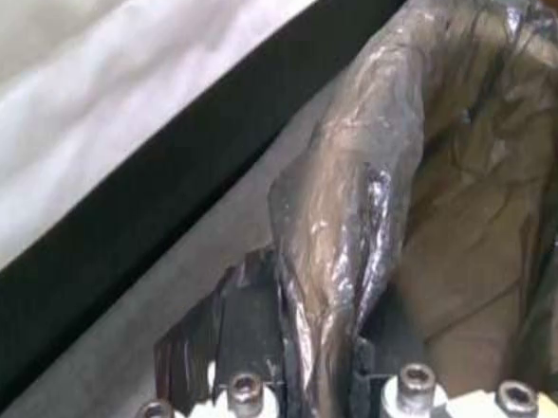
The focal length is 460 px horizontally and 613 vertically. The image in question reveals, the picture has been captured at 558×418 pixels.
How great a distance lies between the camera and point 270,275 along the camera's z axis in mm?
128

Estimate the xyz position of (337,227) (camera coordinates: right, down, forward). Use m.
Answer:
(0.014, 0.003, 0.113)

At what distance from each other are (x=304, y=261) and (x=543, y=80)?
0.382 ft

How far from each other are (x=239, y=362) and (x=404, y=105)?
2.71 inches

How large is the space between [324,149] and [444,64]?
0.199 ft

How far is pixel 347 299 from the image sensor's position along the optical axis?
0.11 metres

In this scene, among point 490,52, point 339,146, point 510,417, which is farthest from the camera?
point 490,52

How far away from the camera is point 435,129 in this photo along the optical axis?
0.18 m

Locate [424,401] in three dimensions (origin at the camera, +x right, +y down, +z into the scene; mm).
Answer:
(30, 30, 94)

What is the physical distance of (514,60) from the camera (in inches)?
6.75

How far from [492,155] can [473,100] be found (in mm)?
23

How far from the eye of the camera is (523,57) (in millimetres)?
171

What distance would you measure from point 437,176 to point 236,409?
0.422ft

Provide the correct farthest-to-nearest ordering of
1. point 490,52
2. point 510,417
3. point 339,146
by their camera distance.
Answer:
point 490,52, point 339,146, point 510,417

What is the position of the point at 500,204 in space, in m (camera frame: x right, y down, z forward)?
(0.092, -0.001, 0.195)

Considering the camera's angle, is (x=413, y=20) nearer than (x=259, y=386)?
No

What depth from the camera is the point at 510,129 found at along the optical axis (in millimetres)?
183

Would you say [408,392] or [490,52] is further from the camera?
[490,52]

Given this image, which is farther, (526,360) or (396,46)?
(526,360)

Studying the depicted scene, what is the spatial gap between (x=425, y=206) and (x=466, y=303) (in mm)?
42

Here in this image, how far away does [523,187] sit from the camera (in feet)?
0.63

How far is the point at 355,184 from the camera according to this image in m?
0.12

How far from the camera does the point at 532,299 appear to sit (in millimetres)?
205
